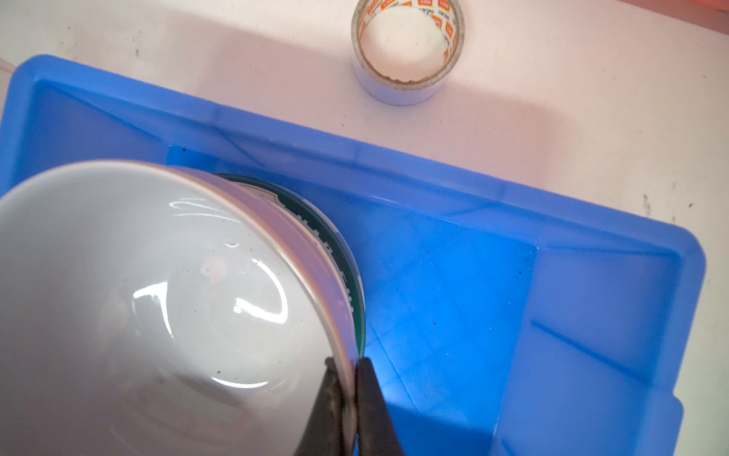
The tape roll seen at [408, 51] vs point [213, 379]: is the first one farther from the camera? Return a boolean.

True

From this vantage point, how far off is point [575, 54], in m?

~0.224 m.

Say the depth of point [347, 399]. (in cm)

~7.7 cm.

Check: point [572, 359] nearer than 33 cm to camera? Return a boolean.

True

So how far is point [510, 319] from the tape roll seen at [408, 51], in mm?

~235 mm.

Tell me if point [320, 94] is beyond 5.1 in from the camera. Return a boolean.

True

